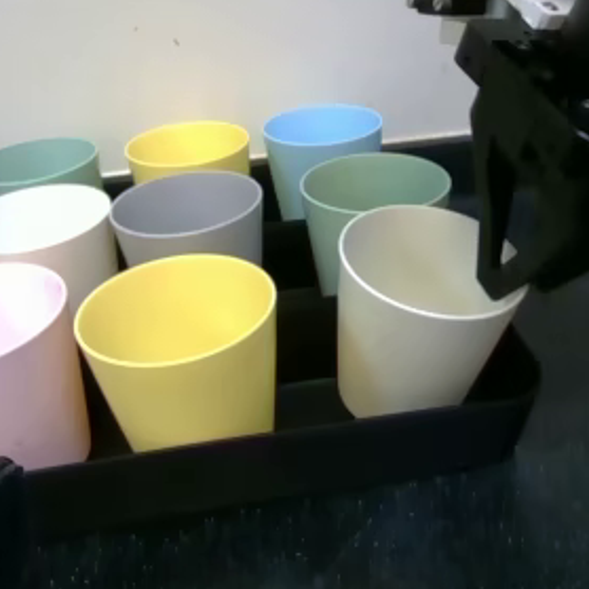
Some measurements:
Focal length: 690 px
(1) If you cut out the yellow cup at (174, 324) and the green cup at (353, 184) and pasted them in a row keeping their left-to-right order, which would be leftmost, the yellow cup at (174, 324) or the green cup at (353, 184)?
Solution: the yellow cup
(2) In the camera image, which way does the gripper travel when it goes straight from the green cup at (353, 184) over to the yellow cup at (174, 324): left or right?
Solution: left
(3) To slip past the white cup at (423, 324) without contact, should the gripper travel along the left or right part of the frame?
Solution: left
